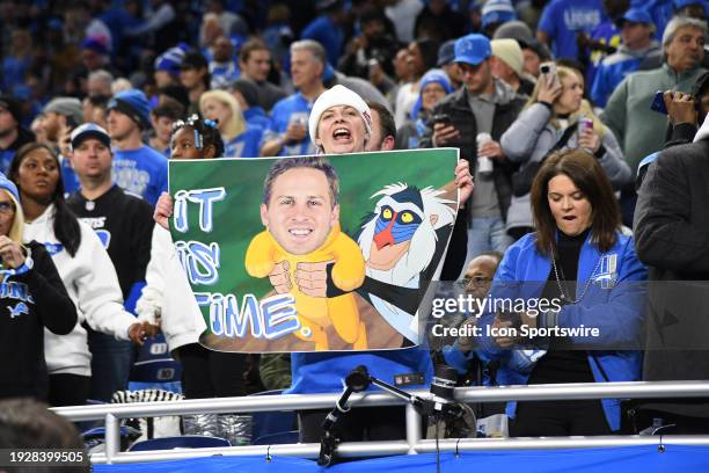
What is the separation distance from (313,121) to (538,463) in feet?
7.35

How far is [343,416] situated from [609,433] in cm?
121

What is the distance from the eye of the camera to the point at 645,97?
1786 cm

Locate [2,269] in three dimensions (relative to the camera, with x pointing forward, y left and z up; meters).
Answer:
(12.51, 1.60, -0.15)

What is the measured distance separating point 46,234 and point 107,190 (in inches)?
81.7

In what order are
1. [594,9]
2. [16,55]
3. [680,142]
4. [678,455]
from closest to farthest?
[678,455] < [680,142] < [594,9] < [16,55]

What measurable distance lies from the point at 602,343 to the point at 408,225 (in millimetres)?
973

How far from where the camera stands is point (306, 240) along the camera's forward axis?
10581 mm

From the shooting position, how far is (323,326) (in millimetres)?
10402

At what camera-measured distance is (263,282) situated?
1064cm

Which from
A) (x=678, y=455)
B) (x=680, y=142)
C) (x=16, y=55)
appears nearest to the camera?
(x=678, y=455)

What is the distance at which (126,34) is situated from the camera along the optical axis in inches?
1443

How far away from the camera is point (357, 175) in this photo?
34.4 feet

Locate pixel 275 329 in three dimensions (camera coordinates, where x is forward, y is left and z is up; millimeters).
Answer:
(10544, 304, -357)

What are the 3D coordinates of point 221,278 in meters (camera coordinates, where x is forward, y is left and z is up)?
(10.76, 0.52, -0.17)

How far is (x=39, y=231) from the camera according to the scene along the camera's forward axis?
14501mm

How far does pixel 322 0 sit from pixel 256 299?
2284 cm

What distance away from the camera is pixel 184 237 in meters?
10.9

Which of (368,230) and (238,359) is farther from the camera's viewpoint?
(238,359)

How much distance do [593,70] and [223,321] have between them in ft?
41.3

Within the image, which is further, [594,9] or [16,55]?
[16,55]

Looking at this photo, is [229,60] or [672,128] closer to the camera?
[672,128]

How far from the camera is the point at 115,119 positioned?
19.1 meters
